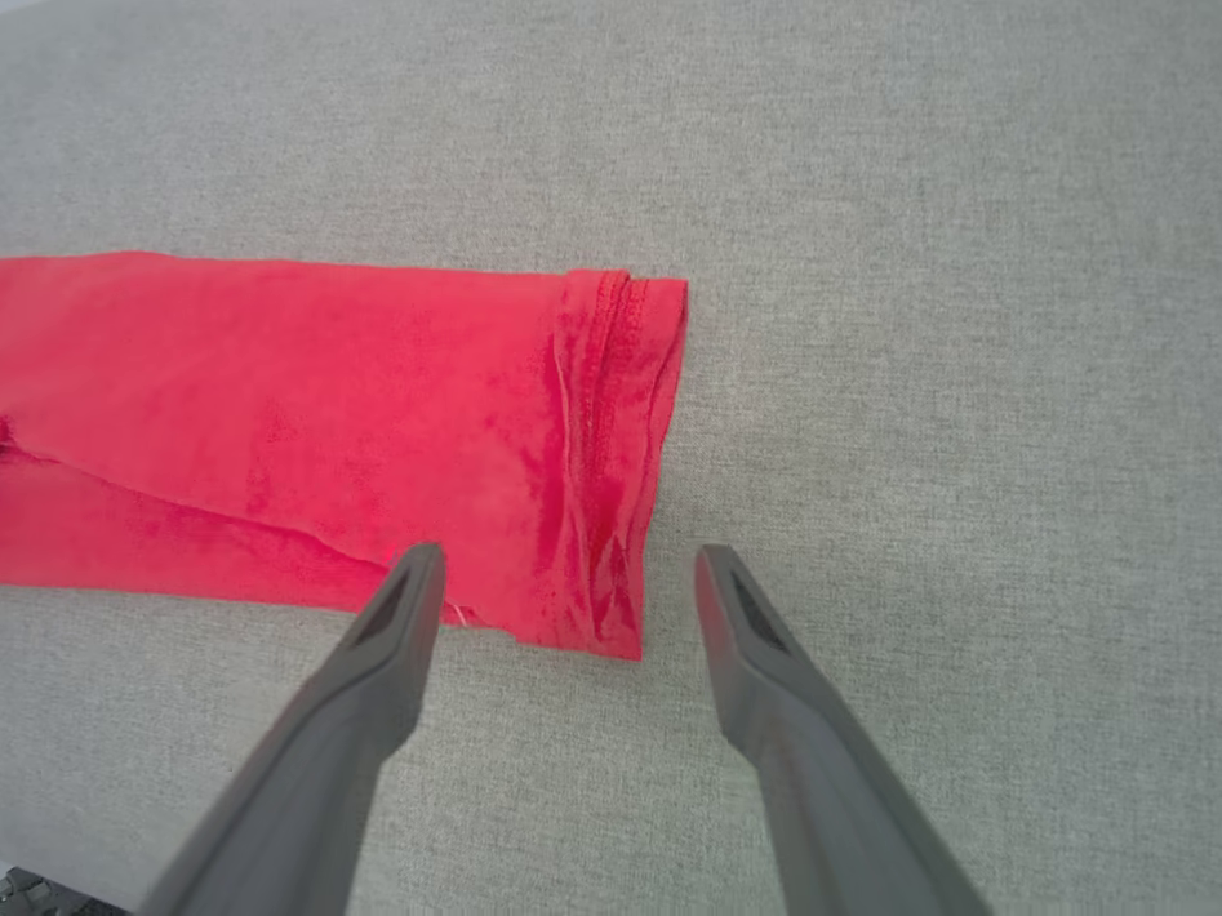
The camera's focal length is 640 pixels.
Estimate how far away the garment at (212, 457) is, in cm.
24.3
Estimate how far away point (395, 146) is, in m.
0.262
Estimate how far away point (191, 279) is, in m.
0.243
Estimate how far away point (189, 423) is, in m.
0.228
